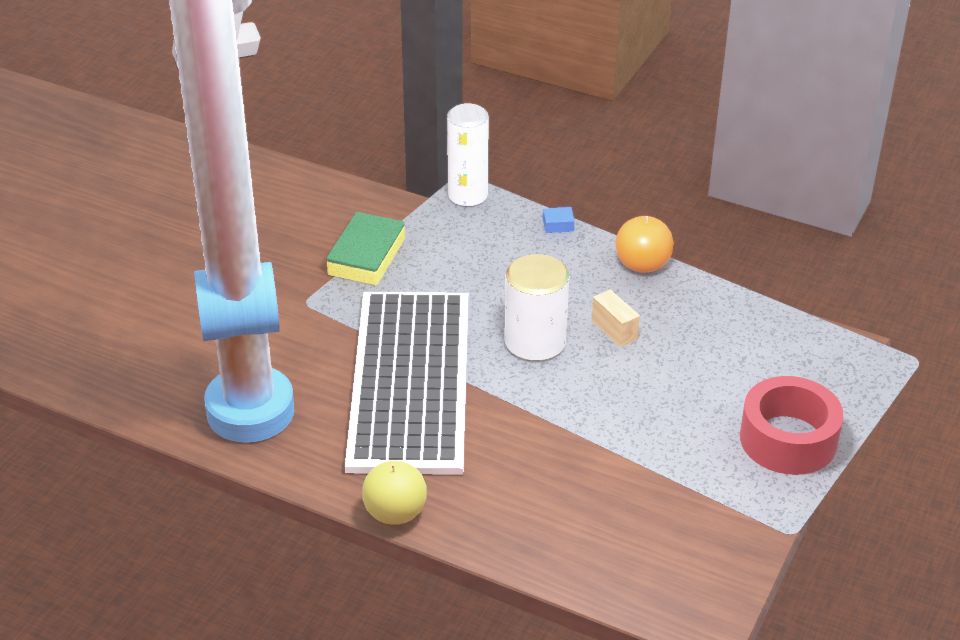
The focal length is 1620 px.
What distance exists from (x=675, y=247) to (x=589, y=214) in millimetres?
204

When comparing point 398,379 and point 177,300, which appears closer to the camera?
point 398,379

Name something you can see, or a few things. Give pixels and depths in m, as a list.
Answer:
- can [536,307]: 1.869 m

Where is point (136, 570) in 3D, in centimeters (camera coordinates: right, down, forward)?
(-56.6, 41.3, 266.5)

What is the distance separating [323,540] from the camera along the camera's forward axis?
271.6 cm

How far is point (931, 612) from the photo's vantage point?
260.5cm

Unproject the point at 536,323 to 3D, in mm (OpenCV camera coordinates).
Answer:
(66, 4, 1885)

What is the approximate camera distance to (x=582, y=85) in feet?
12.299

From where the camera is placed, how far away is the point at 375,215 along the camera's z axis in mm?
2099

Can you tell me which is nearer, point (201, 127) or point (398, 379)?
point (201, 127)

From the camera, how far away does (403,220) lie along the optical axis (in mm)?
2137

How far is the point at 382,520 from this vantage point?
1.707 m

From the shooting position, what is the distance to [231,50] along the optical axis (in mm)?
1536

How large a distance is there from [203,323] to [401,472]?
0.262m

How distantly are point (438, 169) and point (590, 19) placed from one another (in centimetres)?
57.6

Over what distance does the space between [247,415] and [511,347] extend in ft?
1.081

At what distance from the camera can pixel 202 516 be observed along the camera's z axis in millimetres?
2756

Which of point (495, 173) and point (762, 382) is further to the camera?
point (495, 173)
